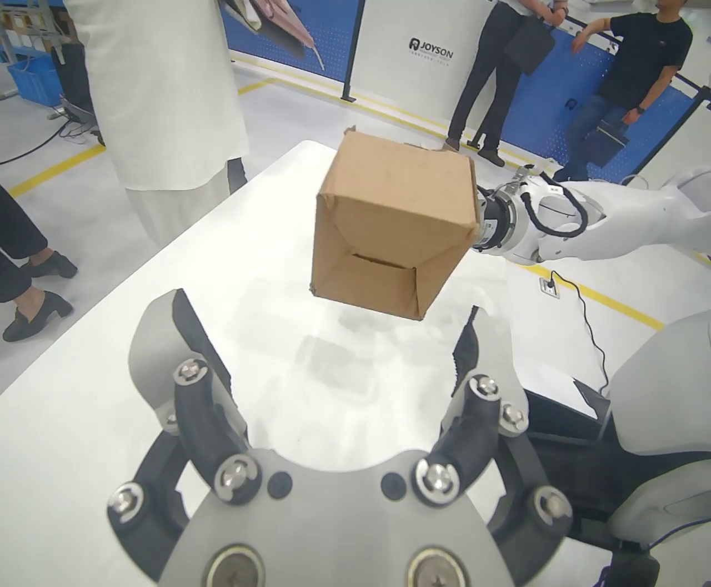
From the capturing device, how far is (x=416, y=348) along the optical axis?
0.408 metres

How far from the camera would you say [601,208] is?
292 millimetres

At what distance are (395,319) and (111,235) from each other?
138.8 cm

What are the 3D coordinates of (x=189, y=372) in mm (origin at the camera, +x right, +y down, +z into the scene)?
(-42, 21, 74)

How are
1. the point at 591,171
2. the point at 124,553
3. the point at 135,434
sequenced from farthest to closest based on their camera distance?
the point at 591,171, the point at 135,434, the point at 124,553

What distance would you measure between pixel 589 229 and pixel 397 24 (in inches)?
122.96

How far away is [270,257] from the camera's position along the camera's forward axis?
45.2cm

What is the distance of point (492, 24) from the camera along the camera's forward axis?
5.620 ft

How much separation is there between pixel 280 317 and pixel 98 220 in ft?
4.573

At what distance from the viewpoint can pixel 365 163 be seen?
13.4cm

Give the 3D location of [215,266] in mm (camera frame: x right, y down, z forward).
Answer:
(-195, -50, 415)

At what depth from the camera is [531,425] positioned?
0.698 metres

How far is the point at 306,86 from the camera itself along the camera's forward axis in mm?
2912

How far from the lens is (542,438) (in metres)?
0.664

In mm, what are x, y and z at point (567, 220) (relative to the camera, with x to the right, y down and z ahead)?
(243, -83, 272)

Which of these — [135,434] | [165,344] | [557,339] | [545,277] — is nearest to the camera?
[165,344]

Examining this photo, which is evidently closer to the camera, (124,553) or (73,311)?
(124,553)

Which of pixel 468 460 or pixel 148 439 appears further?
pixel 148 439

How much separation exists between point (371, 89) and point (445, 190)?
338.3 cm

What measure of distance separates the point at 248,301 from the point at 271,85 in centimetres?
329.5

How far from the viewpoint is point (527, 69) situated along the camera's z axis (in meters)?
1.788

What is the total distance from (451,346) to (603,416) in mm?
647
